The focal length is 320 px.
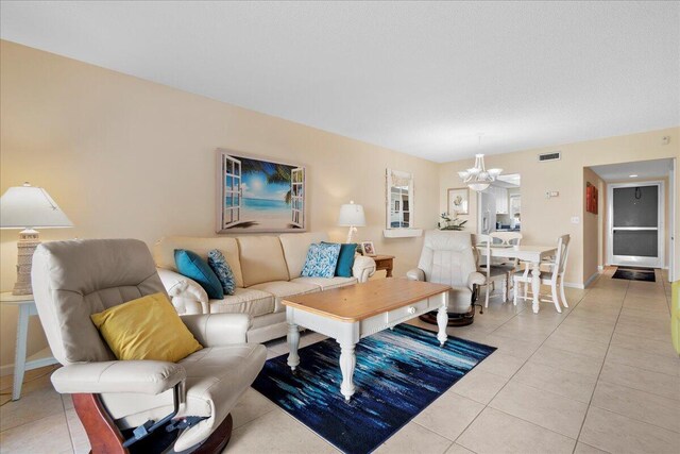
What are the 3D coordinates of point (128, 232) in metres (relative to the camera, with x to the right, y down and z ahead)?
(-1.95, 0.05, 2.91)

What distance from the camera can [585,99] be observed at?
11.4ft

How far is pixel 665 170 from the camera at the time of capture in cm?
629

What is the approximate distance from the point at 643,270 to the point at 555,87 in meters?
6.67

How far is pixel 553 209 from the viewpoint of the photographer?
559cm

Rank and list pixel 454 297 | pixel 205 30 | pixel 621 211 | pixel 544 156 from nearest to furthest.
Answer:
pixel 205 30
pixel 454 297
pixel 544 156
pixel 621 211

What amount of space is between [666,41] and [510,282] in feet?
11.2

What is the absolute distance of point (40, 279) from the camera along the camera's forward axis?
142cm

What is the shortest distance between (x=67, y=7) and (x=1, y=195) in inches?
56.6

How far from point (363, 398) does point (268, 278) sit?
174cm

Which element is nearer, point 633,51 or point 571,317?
point 633,51

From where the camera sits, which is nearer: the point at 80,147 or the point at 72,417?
the point at 72,417

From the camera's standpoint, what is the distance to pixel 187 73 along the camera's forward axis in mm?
2908

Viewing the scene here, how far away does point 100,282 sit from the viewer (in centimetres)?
164

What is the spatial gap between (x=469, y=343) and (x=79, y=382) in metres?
2.79

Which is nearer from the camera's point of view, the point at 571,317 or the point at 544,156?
the point at 571,317

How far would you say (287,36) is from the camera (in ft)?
7.66

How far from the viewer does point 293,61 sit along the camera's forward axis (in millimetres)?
2688

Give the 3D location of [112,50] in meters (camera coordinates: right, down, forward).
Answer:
(-1.81, -1.40, 2.51)

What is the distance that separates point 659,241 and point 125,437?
10.5 m

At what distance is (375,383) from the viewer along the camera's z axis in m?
2.22

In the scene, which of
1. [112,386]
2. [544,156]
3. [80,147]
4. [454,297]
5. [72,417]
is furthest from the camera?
[544,156]

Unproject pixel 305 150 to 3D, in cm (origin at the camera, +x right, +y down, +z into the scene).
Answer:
(-48, -106, 440)
